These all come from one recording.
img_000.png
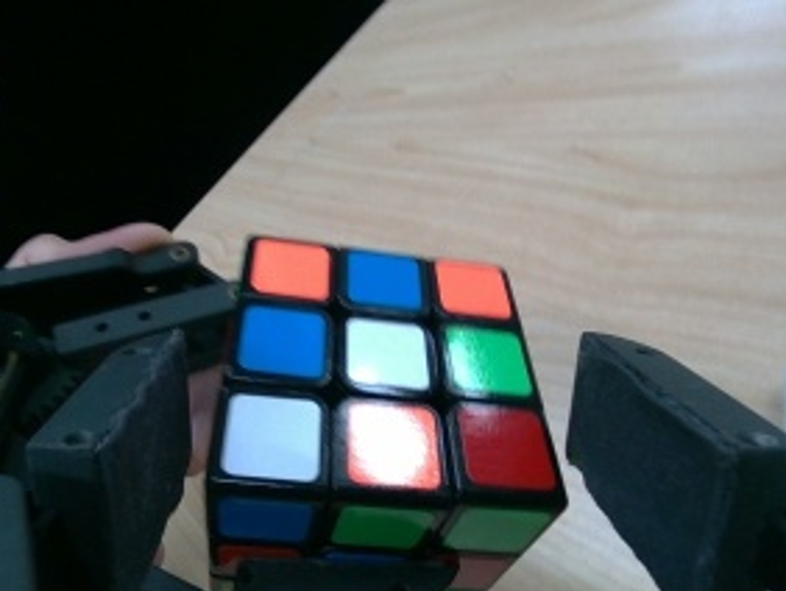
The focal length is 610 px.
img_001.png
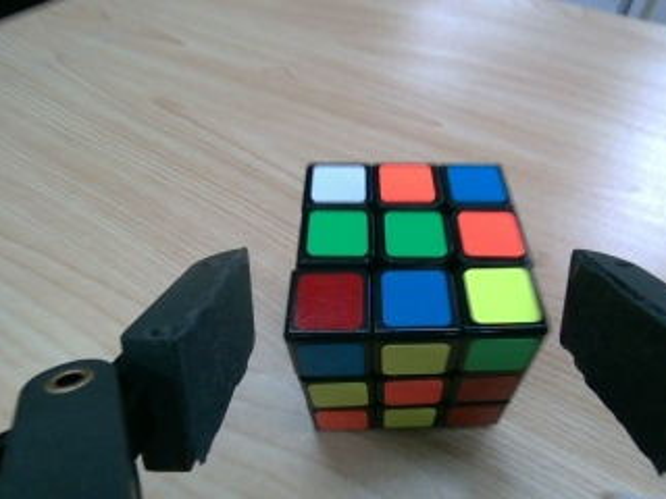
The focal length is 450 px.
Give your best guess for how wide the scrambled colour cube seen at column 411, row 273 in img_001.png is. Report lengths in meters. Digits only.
0.052
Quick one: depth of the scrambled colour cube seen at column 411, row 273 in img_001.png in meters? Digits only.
0.090
